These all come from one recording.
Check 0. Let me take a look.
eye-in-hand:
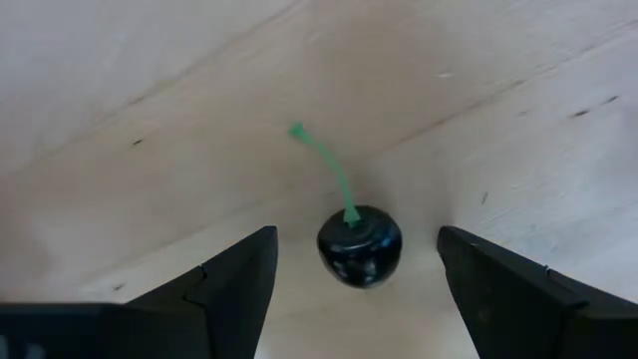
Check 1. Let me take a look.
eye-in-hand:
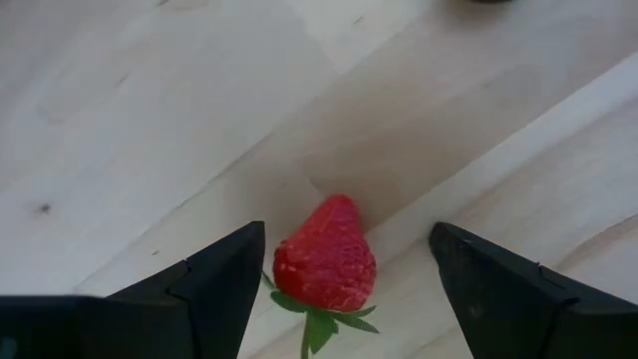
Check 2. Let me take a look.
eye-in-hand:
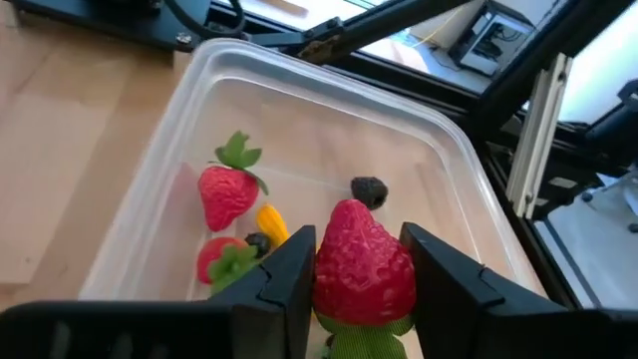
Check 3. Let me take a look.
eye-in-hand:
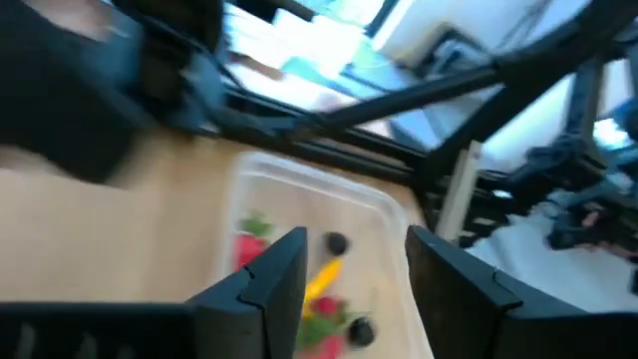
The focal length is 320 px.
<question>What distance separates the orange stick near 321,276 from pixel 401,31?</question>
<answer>282.4 cm</answer>
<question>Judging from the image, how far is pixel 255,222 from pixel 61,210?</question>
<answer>14.3 cm</answer>
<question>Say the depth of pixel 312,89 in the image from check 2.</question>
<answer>20.2 cm</answer>
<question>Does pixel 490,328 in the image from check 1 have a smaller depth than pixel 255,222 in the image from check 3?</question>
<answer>Yes</answer>
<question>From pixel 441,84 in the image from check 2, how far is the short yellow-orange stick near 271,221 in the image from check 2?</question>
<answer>28.2 cm</answer>
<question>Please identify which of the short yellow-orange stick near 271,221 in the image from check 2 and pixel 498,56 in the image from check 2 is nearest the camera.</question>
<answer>The short yellow-orange stick near 271,221 in the image from check 2</answer>
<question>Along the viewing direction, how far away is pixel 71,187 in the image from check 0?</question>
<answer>11.4 cm</answer>
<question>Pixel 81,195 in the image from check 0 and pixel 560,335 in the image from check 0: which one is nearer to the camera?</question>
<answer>Pixel 560,335 in the image from check 0</answer>
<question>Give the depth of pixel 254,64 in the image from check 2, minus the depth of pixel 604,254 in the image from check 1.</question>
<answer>7.5 cm</answer>
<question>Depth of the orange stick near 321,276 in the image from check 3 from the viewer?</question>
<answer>28.6 cm</answer>
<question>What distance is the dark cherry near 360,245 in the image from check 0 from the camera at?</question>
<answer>10.1 cm</answer>
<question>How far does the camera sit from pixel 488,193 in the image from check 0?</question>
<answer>10.5 cm</answer>
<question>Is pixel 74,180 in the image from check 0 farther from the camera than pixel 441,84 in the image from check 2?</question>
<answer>No</answer>
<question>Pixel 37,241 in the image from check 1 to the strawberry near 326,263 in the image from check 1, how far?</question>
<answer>12.0 cm</answer>
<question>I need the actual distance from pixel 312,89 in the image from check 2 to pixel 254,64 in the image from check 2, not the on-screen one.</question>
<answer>3.9 cm</answer>
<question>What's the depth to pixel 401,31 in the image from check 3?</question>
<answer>267.8 cm</answer>
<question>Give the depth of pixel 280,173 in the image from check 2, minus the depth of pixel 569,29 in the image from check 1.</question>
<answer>12.3 cm</answer>
